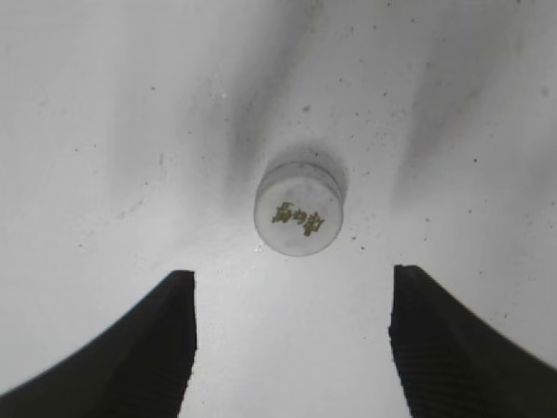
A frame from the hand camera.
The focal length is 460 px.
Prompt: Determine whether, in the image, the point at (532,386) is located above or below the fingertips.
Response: Below.

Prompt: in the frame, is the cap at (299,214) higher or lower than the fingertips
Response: Higher.

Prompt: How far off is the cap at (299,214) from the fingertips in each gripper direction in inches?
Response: Right by 0.1 inches, up by 0.4 inches and forward by 1.4 inches.

